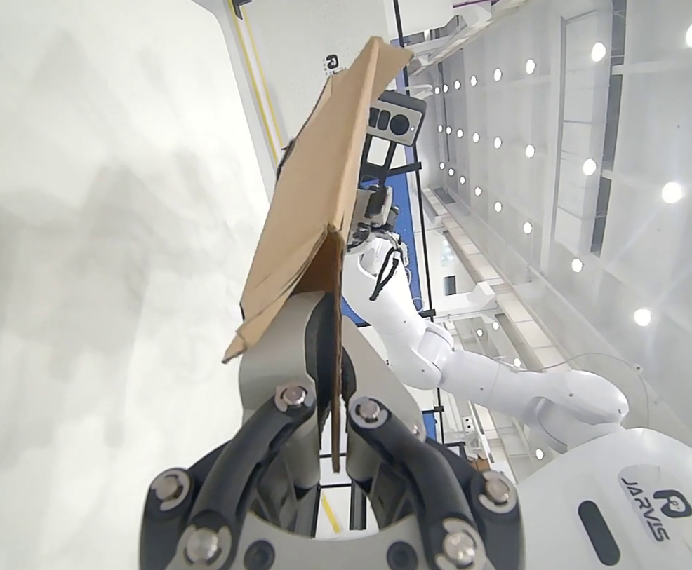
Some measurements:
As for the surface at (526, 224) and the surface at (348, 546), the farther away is the surface at (526, 224).
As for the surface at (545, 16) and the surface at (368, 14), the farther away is the surface at (545, 16).
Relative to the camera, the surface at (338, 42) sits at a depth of 2.62 m.
